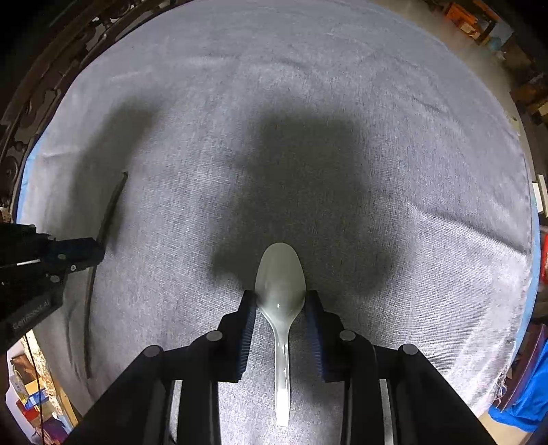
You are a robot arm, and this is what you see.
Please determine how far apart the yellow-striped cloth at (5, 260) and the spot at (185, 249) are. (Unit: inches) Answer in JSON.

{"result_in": null}

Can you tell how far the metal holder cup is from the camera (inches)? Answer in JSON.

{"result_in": null}

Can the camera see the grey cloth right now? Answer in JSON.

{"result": true}

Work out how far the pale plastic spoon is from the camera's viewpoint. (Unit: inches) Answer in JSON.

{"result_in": 5.0}

